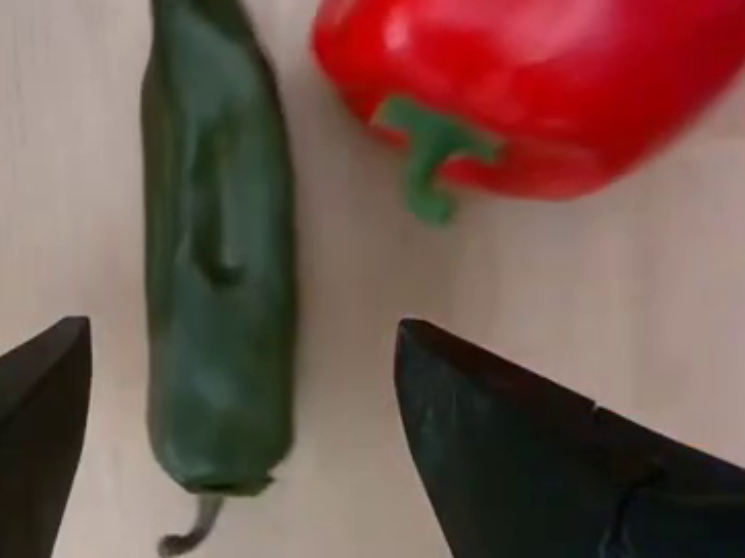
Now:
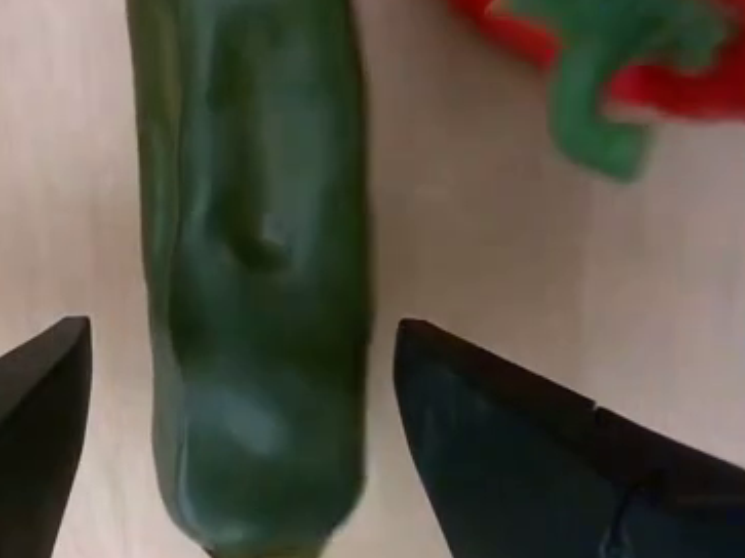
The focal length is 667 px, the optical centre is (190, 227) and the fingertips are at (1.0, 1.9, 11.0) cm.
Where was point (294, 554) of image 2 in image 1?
[244, 485]
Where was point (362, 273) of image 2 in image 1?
[292, 287]
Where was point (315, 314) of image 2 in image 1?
[261, 315]
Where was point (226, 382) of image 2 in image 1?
[197, 363]
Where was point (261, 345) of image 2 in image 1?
[224, 338]
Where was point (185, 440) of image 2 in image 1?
[169, 403]
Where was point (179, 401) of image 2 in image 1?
[166, 380]
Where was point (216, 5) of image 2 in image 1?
[198, 119]
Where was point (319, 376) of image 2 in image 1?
[263, 358]
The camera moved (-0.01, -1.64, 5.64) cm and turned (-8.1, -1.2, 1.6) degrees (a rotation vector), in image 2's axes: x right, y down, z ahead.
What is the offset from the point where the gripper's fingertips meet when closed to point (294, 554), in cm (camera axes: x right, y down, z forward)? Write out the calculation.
Same point in image 1: (244, 485)
Lens distortion: small
With the camera's turn undone = (244, 485) rotated by (8.1, 1.2, -1.6) degrees = (261, 380)
Parallax in y = 380 − 554 = -174 px
Pixels from centre = 380 − 227 = 153 px
Depth = (focal length × move down − pixels from centre × move ahead) ÷ parallax = (667 × (-1.64) − 153 × 5.64) ÷ (-174) = (-1093.88 − 862.92) ÷ (-174) = -1956.8 ÷ (-174) = 11.2 cm
Right of the camera = (x − centre x) × depth ÷ focal length = (294 − 190) × 11.2 ÷ 667 = 1.7 cm
Down from the camera = (y − centre y) × depth ÷ focal length = (554 − 227) × 11.2 ÷ 667 = 5.5 cm
Offset = (right, down, depth) − fingertips = (1.7, 5.5, 11.2) − (1.0, 1.9, 11.0) = (0.7, 3.6, 0.2) cm
Between the fingers? no
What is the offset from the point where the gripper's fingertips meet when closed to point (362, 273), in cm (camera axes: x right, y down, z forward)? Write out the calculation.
Same point in image 1: (292, 287)
Lens distortion: small
With the camera's turn undone = (292, 287) rotated by (8.1, 1.2, -1.6) degrees = (306, 189)
Parallax in y = 189 − 273 = -84 px
Pixels from centre = 189 − 227 = -38 px
Depth = (focal length × move down − pixels from centre × move ahead) ÷ parallax = (667 × (-1.64) − (-38) × 5.64) ÷ (-84) = (-1093.88 − (-214.32)) ÷ (-84) = -879.56 ÷ (-84) = 10.5 cm
Right of the camera = (x − centre x) × depth ÷ focal length = (362 − 190) × 10.5 ÷ 667 = 2.7 cm
Down from the camera = (y − centre y) × depth ÷ focal length = (273 − 227) × 10.5 ÷ 667 = 0.7 cm
Offset = (right, down, depth) − fingertips = (2.7, 0.7, 10.5) − (1.0, 1.9, 11.0) = (1.7, -1.2, -0.5) cm
Between the fingers? maybe
